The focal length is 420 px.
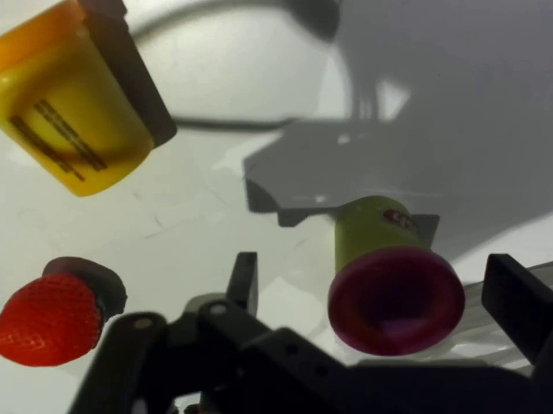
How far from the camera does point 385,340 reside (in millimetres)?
168

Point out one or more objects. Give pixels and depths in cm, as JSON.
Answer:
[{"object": "magenta-lidded tub", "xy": [395, 299], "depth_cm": 16.0}]

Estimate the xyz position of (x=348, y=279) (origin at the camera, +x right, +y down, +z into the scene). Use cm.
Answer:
(2.7, 2.7, 15.7)

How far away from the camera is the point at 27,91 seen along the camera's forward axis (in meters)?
0.130

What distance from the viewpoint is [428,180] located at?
0.191m

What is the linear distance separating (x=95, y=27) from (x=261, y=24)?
62mm

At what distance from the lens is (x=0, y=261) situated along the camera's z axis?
0.733 ft

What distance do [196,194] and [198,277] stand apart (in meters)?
0.051

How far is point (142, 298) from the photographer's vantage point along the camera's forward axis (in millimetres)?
234

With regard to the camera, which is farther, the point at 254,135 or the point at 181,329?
the point at 254,135

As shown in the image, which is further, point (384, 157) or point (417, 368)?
point (384, 157)

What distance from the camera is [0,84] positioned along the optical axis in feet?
0.415

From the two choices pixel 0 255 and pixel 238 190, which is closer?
pixel 238 190

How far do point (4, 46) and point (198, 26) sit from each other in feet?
0.211

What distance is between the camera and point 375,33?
15.8 cm

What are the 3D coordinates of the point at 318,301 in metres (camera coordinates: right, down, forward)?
(0.023, 0.052, 0.233)

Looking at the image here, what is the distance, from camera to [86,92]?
14.0 cm

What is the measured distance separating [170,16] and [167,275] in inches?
5.01
